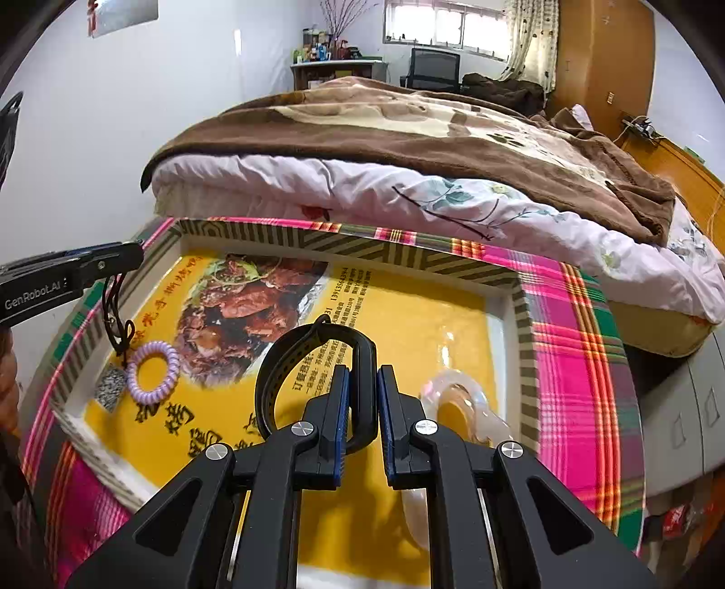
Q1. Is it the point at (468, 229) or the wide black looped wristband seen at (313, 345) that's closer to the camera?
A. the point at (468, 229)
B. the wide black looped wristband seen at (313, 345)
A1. B

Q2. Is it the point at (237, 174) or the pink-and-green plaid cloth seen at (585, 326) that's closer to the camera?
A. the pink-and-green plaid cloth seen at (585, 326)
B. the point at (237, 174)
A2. A

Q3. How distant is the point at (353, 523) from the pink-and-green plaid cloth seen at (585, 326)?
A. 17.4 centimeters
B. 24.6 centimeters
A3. B

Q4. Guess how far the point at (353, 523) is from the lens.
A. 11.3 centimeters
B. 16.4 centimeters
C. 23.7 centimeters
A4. A

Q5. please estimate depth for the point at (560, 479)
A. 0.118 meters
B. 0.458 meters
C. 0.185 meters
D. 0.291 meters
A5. A

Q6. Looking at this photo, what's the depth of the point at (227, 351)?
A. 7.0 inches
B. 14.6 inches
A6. A

